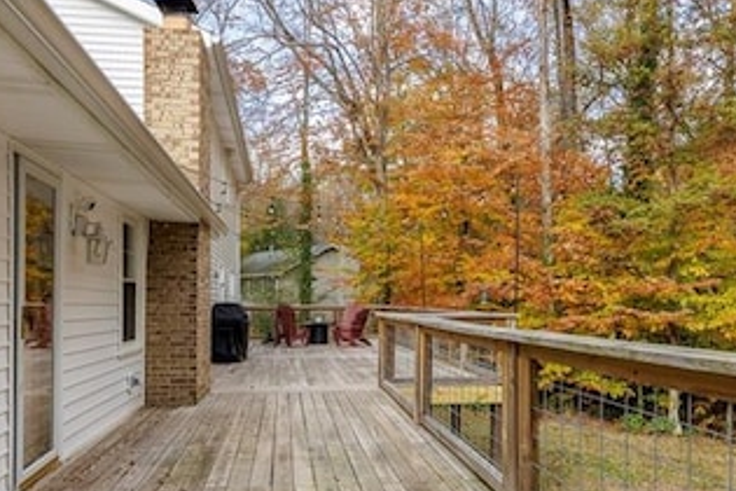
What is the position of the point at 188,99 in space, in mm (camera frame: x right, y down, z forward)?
(-2073, -1649, 7843)

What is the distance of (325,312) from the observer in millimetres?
16575

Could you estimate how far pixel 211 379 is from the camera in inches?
330

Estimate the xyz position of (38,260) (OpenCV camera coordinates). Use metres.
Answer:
(-2.10, 0.12, 4.26)

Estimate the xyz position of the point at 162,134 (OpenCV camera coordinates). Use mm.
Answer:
(-2339, -1228, 7706)

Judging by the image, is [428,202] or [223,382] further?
[428,202]

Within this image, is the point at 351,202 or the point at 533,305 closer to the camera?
the point at 533,305

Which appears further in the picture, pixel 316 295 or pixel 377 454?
pixel 316 295

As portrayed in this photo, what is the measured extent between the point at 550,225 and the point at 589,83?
3.09 meters

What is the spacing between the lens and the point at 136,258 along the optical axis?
6787 mm

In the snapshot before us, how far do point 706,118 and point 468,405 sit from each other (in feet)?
24.4

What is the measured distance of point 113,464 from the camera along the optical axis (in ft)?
14.7

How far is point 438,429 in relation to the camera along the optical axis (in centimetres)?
519

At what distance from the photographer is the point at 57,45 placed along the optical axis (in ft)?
8.16

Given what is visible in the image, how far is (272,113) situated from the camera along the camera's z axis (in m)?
16.7

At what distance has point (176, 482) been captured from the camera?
3.99m

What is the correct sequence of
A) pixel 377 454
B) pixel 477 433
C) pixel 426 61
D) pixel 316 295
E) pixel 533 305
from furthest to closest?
pixel 316 295 → pixel 426 61 → pixel 533 305 → pixel 477 433 → pixel 377 454

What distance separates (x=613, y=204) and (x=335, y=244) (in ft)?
33.2

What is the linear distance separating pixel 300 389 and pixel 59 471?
3.76 m

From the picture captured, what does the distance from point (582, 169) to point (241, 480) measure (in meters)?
8.26

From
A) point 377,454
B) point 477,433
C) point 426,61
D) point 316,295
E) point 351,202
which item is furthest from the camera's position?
point 316,295

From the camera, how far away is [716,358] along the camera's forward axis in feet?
5.82

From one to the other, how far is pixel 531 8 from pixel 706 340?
6754 mm
